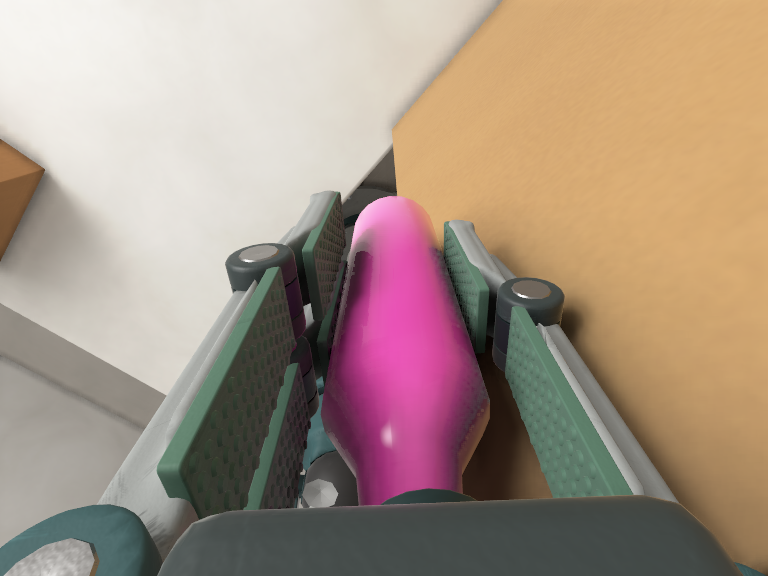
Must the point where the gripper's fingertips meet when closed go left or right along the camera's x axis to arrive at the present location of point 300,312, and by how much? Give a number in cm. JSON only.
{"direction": "left", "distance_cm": 3.2}

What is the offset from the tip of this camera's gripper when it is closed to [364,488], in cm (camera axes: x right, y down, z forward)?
(-1.0, 5.2, -8.7)

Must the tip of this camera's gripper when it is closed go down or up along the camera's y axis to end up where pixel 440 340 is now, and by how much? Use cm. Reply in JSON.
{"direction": "down", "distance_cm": 2.2}

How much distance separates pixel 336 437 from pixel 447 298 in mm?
59

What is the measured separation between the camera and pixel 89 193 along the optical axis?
101.1 cm

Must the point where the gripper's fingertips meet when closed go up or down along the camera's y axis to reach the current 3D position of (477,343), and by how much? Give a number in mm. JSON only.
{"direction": "down", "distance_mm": 27}

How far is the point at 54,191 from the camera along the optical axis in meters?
1.01

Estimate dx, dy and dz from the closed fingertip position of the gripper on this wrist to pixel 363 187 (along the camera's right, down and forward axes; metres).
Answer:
(-0.092, -0.418, 1.536)

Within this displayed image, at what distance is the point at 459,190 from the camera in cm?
29.9

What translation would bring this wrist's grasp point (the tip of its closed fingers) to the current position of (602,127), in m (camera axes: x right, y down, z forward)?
(0.099, -0.069, 0.018)

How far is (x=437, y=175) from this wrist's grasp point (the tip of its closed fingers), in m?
0.22

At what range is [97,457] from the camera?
2.18 meters

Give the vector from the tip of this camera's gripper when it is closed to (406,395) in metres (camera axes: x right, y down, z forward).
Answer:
(0.000, 0.033, -0.078)

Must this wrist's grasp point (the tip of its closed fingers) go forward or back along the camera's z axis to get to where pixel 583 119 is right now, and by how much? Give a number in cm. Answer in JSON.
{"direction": "forward", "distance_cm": 3.9}

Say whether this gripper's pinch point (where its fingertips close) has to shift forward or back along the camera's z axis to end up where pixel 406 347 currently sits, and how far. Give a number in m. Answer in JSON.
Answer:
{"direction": "back", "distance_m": 0.072}

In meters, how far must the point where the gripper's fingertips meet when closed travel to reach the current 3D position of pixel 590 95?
0.16

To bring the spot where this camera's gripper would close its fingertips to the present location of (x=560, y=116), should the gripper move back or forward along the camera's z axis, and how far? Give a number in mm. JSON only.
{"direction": "forward", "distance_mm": 64}

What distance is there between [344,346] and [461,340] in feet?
0.11

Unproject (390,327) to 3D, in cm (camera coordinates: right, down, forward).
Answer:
(0.2, 1.1, 11.2)

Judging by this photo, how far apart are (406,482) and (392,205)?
155mm
